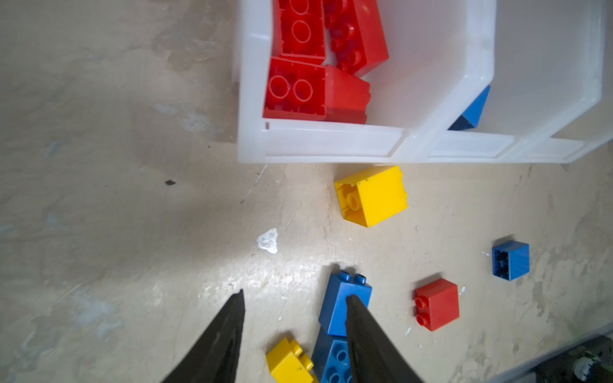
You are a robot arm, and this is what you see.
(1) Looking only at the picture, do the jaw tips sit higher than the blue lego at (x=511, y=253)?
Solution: No.
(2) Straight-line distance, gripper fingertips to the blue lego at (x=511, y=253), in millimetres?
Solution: The fingertips are 276 millimetres from the blue lego at (x=511, y=253).
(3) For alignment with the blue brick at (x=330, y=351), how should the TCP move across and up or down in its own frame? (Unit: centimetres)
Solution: To center the blue brick at (x=330, y=351) on the tool axis, the gripper moves 2.7 centimetres right and 8.6 centimetres down.
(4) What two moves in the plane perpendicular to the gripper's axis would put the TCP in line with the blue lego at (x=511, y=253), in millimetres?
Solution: To line the gripper up with the blue lego at (x=511, y=253) in its own frame, it should move 238 millimetres right and 79 millimetres down.
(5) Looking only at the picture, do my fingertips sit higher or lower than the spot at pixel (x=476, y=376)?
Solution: In the picture, the fingertips appear higher than the spot at pixel (x=476, y=376).
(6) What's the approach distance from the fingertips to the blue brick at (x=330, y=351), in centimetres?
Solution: Approximately 2.9 centimetres.
